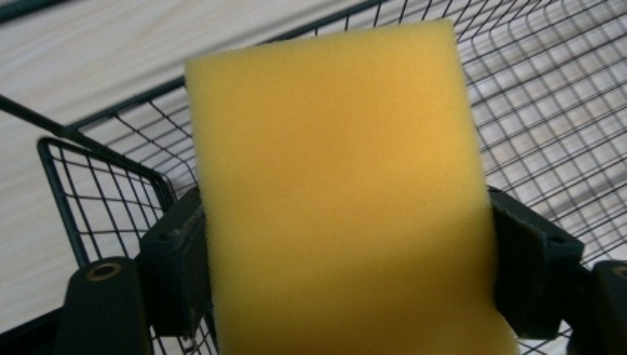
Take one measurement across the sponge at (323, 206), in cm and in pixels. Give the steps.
True size ≈ 6.8 cm
Opposite edges: (207, 221), (483, 186)
Apparent size = √((483 − 207)² + (221 − 186)²) = 278 px
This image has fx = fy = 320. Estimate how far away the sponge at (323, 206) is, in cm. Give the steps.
Distance = focal length × true size / apparent size = 320 × 6.8 / 278 = 7.8 cm
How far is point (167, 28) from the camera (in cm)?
19.4
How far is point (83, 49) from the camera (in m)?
0.191
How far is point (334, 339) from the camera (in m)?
0.075
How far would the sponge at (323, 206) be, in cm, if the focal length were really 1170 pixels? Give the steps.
Distance = focal length × true size / apparent size = 1170 × 6.8 / 278 = 28.6 cm
